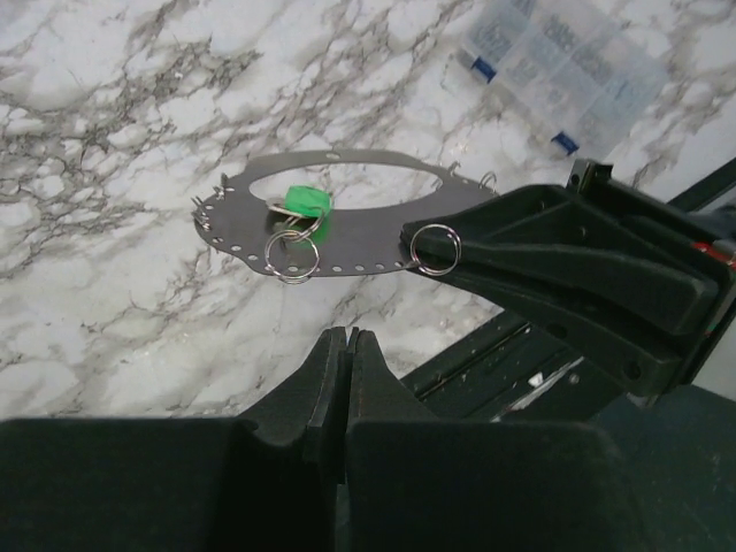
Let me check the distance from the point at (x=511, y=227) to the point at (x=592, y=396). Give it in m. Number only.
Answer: 0.379
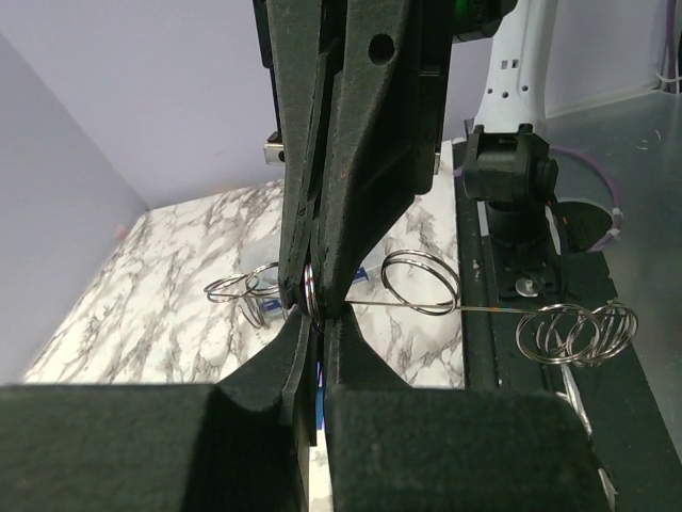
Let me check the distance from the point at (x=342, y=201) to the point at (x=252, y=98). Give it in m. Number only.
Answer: 0.719
